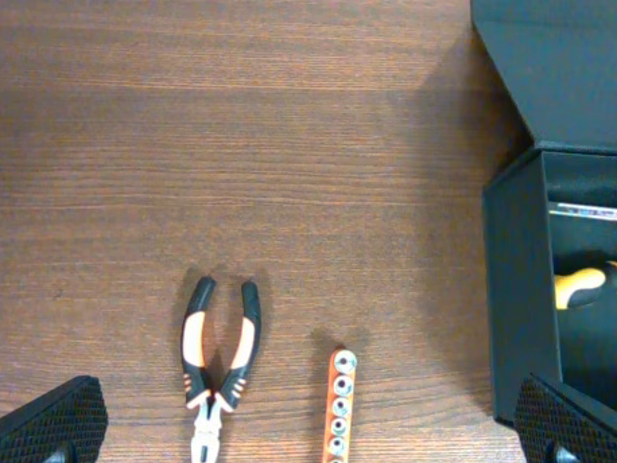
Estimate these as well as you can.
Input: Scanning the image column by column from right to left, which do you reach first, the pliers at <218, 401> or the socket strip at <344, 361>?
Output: the socket strip
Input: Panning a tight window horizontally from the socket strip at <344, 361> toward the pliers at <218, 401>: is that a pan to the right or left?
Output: left
